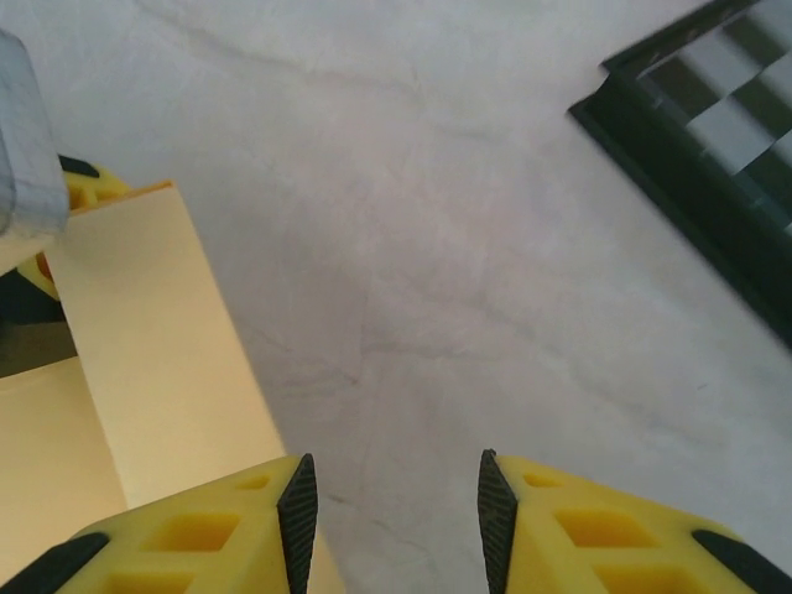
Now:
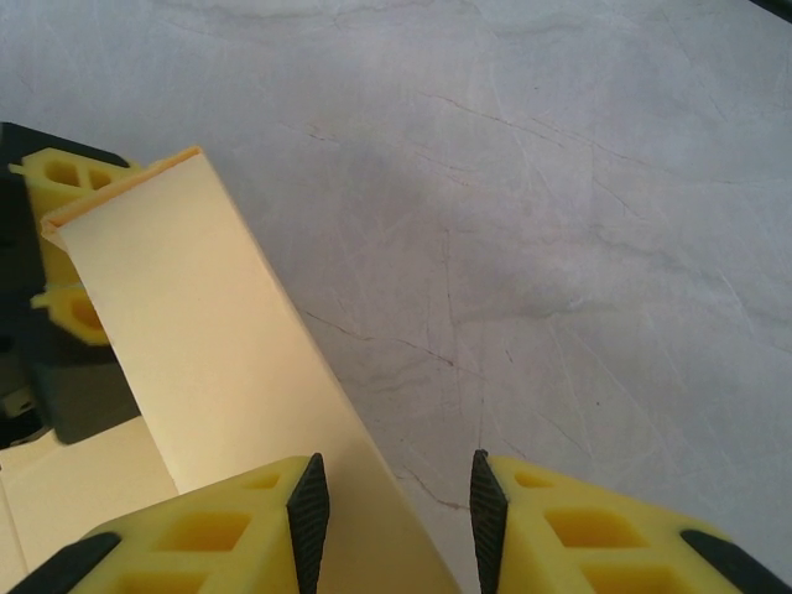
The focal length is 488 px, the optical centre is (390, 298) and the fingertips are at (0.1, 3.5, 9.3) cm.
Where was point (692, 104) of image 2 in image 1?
[562, 220]
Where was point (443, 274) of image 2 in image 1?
[361, 308]
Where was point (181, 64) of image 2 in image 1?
[156, 70]
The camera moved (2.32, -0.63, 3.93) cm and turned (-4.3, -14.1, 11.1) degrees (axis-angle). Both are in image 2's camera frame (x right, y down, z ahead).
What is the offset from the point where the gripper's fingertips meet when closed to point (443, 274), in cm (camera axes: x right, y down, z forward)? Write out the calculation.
In image 1: (361, 308)
Lens distortion: small
Corrected for the turn = (361, 308) rotated by (4.3, 14.1, -11.1) degrees = (480, 265)
Disparity in x = 480 - 443 = 37 px
Pixels from centre = 480 - 390 = 90 px
Depth = (focal length * move right - pixels from centre * move ahead) / disparity = (488 * 2.32 - 90 * 3.93) / 37 = (1132.16 - 353.7) / 37 = 778.46 / 37 = 21.0 cm
Right of the camera = (x - centre x) * depth / focal length = (443 - 390) * 21.0 / 488 = 2.3 cm
Down from the camera = (y - centre y) * depth / focal length = (274 - 298) * 21.0 / 488 = -1.0 cm
From the fingertips = (right, down, depth) - fingertips = (2.3, -1.0, 21.0) - (0.1, 3.5, 9.3) = (2.2, -4.5, 11.7) cm
Is that point where the fingertips would close? no
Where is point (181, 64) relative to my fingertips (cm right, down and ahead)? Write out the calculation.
In image 1: (156, 70)
Lens distortion: small
Corrected for the turn = (156, 70) rotated by (4.3, 14.1, -11.1) degrees = (246, 83)
Disparity in x = 246 - 181 = 65 px
Pixels from centre = 246 - 390 = -144 px
Depth = (focal length * move right - pixels from centre * move ahead) / disparity = (488 * 2.32 - (-144) * 3.93) / 65 = (1132.16 - (-565.92)) / 65 = 1698.08 / 65 = 26.1 cm
Right of the camera ~ -11.4 cm
Down from the camera ~ -12.7 cm
From the fingertips = (right, down, depth) - fingertips = (-11.4, -12.7, 26.1) - (0.1, 3.5, 9.3) = (-11.5, -16.2, 16.8) cm
Is that point where the fingertips would close? no
